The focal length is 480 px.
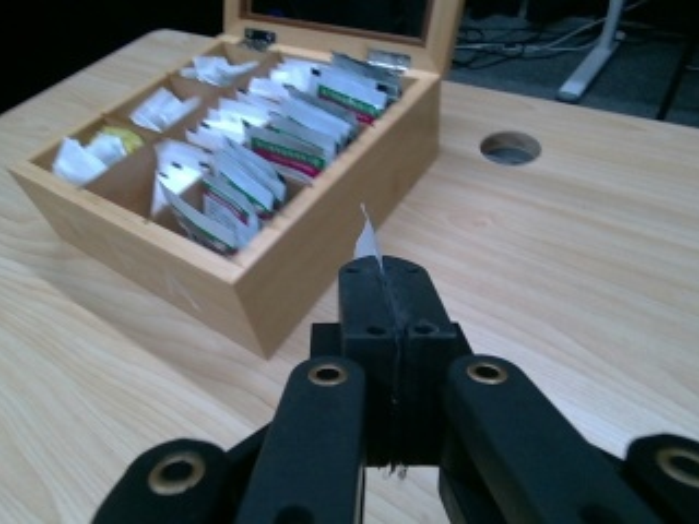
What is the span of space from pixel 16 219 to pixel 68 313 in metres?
0.145

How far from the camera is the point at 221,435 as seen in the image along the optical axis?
0.261 m

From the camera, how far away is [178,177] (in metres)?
0.327

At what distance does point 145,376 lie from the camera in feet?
0.957

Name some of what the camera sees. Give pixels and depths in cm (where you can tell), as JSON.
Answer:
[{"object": "yellowish packet", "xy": [125, 136], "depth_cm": 35.4}, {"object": "bag", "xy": [365, 239]}]

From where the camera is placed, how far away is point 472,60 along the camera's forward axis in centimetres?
190.3

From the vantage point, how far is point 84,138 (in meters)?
0.361

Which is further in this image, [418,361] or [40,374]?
[40,374]

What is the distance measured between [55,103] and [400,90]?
448 millimetres

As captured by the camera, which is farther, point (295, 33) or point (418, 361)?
point (295, 33)

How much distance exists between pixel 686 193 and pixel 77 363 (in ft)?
1.445

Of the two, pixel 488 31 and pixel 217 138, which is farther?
pixel 488 31

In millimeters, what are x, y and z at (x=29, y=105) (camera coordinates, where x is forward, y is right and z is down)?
(557, -383, -187)

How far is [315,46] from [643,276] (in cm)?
30.7

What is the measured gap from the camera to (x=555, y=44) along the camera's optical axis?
1.916 meters

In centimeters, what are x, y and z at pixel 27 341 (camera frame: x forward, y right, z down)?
(32.0, -22.1, 5.5)

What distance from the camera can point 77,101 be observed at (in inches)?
21.75

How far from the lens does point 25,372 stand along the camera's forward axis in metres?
0.303
